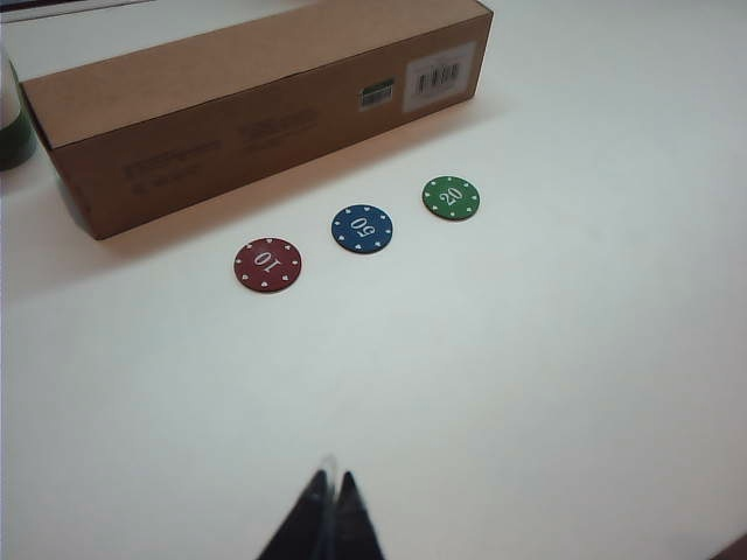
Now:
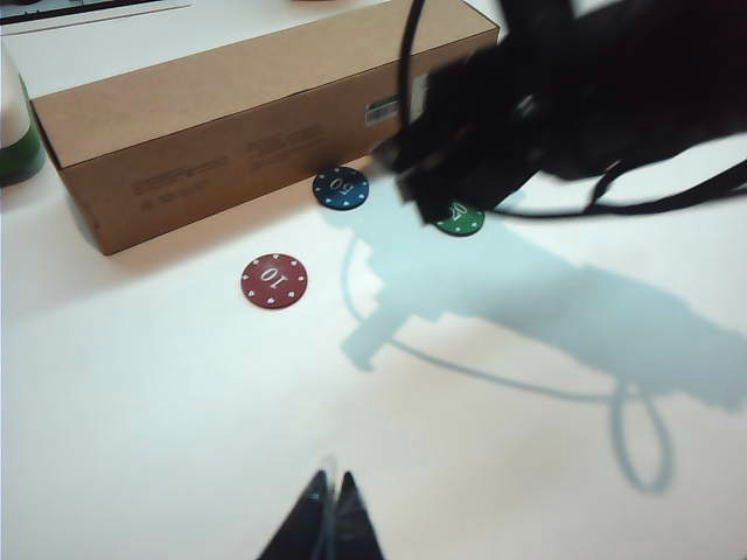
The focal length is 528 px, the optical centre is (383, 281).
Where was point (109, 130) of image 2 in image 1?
[100, 111]
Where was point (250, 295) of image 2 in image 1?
[244, 279]
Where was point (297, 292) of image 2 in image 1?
[290, 275]
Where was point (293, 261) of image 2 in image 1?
[287, 246]
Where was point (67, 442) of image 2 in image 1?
[58, 425]
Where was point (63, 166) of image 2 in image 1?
[53, 147]
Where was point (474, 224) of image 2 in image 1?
[469, 209]
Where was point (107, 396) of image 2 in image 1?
[99, 378]
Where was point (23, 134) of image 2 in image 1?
[16, 117]
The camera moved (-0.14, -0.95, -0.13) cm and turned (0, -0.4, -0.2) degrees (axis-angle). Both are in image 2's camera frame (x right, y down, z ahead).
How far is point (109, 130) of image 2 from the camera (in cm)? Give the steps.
In image 1: (100, 111)
Lens distortion: small
With the camera's turn undone = (100, 111) rotated by (0, 0.4, 0.2) degrees = (105, 111)
Parallax in y = 111 − 130 = -19 px
Pixels from centre = 111 − 281 = -170 px
Depth = (focal length × move down − pixels from centre × move ahead) ÷ parallax = (528 × (-0.95) − (-170) × (-0.13)) ÷ (-19) = (-501.6 − 22.1) ÷ (-19) = -523.7 ÷ (-19) = 27.6 cm
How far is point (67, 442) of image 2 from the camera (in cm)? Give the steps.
In image 1: (58, 425)
Lens distortion: small
With the camera's turn undone = (58, 425) rotated by (0, 0.4, 0.2) degrees = (63, 423)
Parallax in y = 423 − 442 = -19 px
Pixels from centre = 423 − 281 = 142 px
Depth = (focal length × move down − pixels from centre × move ahead) ÷ parallax = (528 × (-0.95) − 142 × (-0.13)) ÷ (-19) = (-501.6 − (-18.46)) ÷ (-19) = -483.14 ÷ (-19) = 25.4 cm
